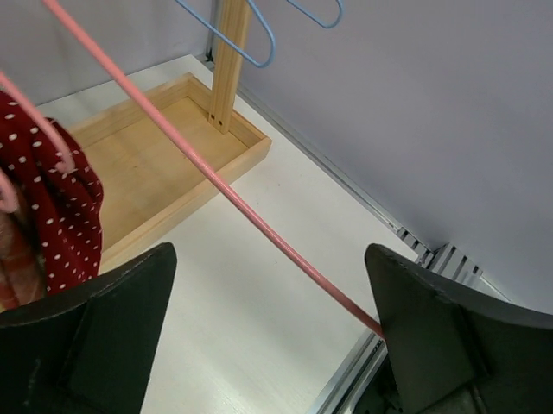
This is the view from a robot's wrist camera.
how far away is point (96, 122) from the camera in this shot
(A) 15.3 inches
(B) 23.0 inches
(B)
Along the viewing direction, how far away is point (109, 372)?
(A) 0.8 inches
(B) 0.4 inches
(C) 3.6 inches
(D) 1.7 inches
(C)
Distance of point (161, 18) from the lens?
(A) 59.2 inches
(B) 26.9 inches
(B)
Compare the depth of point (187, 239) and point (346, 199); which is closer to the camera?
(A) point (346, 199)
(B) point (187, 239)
(B)
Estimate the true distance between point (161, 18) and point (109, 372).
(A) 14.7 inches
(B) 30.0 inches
(B)
